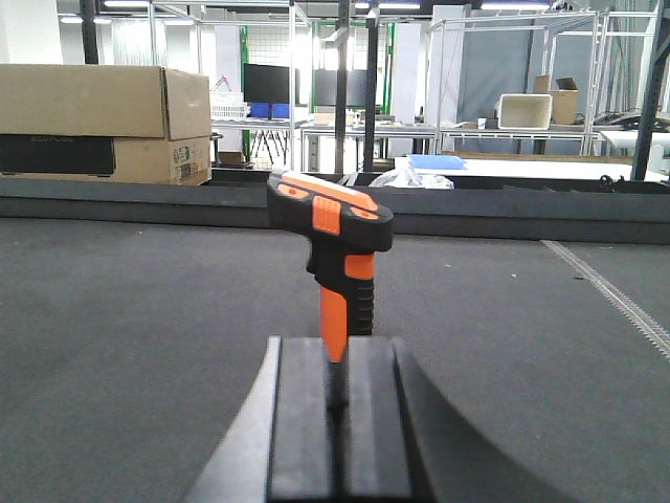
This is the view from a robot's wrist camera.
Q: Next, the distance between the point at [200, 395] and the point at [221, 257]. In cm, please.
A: 39.9 cm
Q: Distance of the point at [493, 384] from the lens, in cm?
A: 46.5 cm
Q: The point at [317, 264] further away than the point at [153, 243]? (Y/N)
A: N
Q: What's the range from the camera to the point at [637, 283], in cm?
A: 72.1 cm
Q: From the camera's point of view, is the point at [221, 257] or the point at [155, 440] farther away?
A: The point at [221, 257]
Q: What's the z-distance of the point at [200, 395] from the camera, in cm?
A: 44.5 cm
